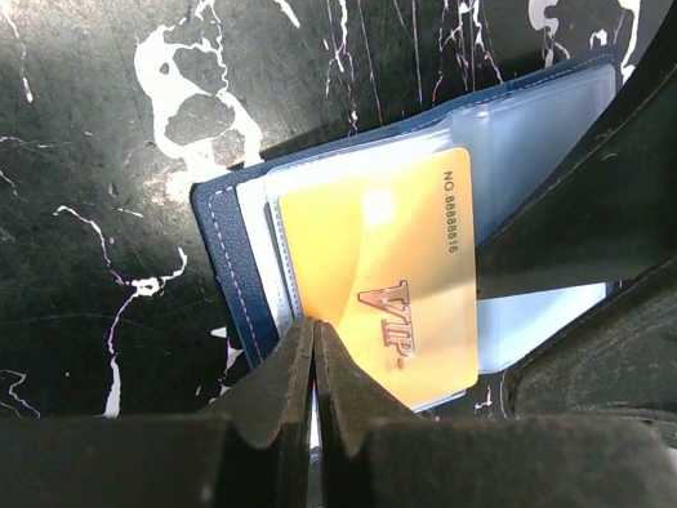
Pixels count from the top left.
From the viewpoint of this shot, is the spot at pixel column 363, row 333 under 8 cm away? no
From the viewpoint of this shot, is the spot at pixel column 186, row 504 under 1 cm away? no
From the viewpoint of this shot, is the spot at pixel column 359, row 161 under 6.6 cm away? no
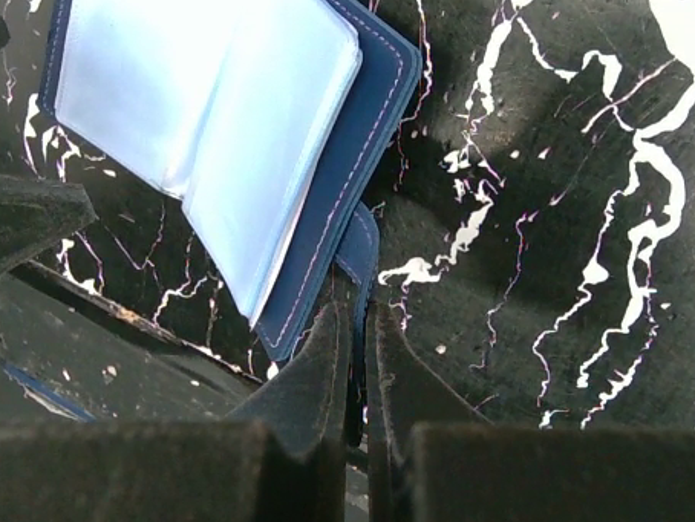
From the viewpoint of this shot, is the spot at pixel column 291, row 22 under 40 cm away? yes
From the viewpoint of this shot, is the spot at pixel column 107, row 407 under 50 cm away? yes
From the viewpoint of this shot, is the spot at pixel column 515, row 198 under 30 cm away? yes
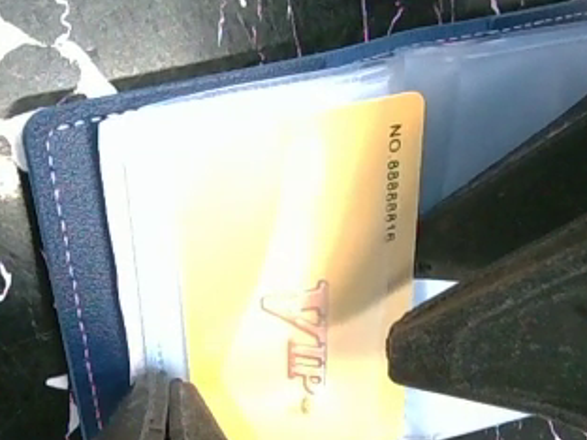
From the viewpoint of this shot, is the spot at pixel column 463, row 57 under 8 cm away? no
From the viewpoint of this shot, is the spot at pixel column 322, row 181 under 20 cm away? yes
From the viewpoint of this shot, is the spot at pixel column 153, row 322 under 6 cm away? no
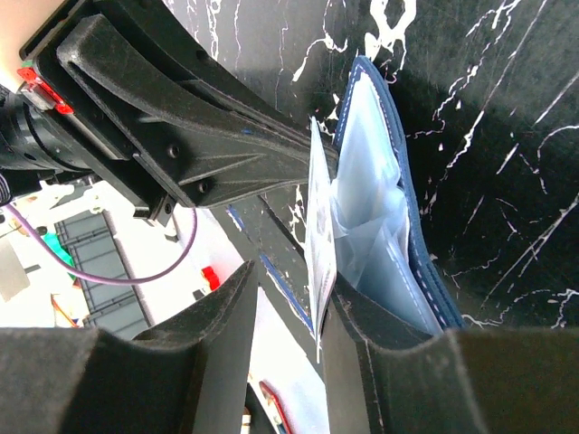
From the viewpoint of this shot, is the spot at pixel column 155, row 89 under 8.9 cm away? no
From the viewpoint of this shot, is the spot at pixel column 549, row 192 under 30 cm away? yes
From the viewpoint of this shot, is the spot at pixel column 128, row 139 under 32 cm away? yes
